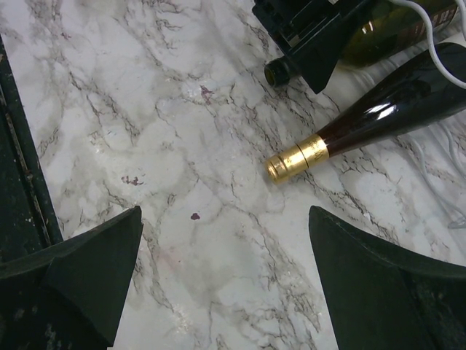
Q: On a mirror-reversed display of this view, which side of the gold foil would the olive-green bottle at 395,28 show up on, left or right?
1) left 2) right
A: 1)
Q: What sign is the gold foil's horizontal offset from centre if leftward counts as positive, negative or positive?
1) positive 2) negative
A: 2)
